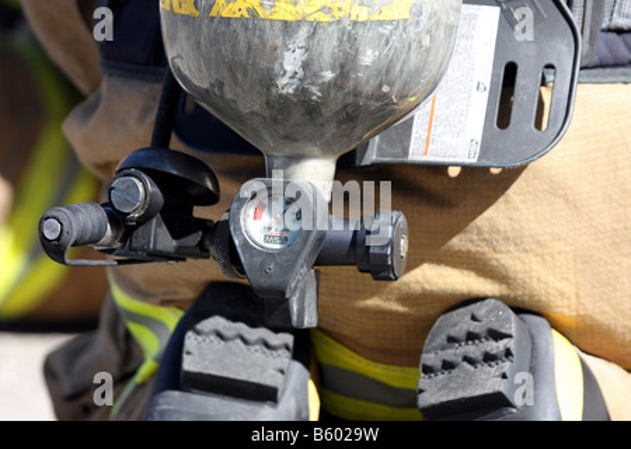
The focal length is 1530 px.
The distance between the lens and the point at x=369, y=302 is 1.027 meters.
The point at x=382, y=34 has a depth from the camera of 0.841 meters.
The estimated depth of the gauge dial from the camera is 0.857 meters.
